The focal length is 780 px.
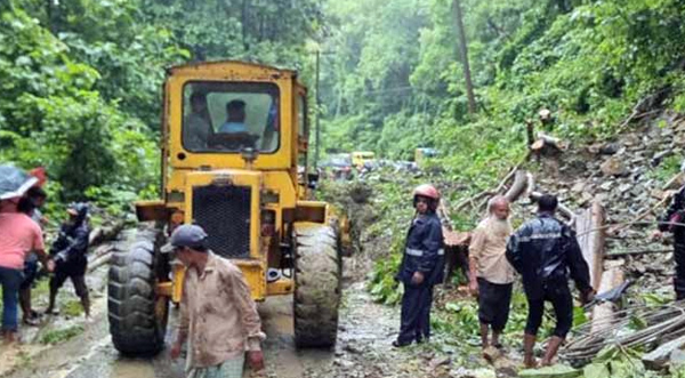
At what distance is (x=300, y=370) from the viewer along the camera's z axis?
6992 millimetres

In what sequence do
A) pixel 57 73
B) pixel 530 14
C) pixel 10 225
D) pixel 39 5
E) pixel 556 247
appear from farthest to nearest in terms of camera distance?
pixel 530 14 → pixel 39 5 → pixel 57 73 → pixel 10 225 → pixel 556 247

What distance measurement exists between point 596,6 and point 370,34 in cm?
5113

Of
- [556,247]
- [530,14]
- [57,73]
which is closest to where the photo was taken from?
[556,247]

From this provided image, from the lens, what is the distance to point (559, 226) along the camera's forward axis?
645cm

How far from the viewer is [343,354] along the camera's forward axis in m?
7.48

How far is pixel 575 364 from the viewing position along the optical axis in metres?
6.14

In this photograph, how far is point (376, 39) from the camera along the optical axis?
196 ft

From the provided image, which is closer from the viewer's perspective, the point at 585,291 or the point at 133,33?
the point at 585,291

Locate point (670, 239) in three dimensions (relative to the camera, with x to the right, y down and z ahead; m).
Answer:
(3.98, 0.61, 9.36)

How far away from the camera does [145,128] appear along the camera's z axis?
18.8 metres

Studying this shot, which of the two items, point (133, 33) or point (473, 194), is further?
point (133, 33)

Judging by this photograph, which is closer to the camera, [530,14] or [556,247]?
[556,247]

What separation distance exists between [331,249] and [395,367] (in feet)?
4.15

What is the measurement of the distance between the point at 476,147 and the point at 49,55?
40.4 feet

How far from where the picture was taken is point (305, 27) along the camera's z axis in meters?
29.3

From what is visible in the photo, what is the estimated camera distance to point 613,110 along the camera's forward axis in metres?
16.3

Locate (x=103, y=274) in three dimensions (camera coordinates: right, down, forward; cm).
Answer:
(-346, 124, 1146)

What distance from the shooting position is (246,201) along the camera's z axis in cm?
725

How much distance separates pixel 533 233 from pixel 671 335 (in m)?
1.32

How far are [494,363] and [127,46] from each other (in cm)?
1493

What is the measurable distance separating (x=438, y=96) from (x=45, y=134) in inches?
1322

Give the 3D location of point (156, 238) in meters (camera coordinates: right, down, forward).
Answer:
(-1.81, 0.48, 7.69)
